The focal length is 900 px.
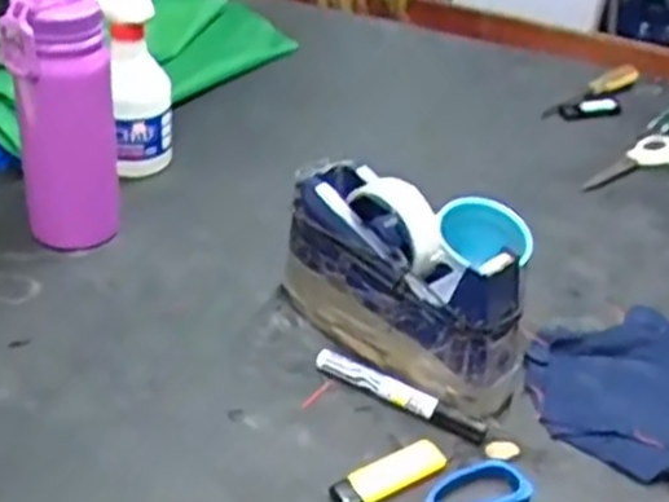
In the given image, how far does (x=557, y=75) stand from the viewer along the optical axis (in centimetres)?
105.5

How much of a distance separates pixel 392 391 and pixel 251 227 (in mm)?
214

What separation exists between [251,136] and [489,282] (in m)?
0.374

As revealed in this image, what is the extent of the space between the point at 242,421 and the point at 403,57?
2.235 feet

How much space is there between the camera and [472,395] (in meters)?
0.634

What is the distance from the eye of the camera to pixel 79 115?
2.365 ft

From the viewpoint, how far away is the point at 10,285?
2.385ft

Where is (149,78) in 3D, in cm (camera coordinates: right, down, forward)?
(-17.5, -16.4, 84.4)

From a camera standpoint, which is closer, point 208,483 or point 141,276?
point 208,483

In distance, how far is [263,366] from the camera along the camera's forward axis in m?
0.669

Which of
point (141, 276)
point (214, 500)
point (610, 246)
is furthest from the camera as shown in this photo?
point (610, 246)

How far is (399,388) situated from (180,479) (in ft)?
0.552

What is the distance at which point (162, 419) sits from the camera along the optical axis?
0.622 meters

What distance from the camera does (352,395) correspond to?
0.657 metres

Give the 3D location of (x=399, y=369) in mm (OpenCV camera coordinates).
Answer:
(48, 88, 669)

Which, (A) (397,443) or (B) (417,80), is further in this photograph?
(B) (417,80)

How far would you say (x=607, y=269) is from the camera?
829mm

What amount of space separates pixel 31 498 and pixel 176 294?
221 millimetres

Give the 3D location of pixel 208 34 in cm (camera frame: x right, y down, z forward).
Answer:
(-15.6, -27.0, 111.1)

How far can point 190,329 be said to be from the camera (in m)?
0.694

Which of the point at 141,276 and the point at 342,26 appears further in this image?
the point at 342,26

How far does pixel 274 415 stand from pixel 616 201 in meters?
0.460

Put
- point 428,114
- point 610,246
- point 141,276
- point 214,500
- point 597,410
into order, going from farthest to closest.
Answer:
point 428,114 > point 610,246 > point 141,276 > point 597,410 > point 214,500
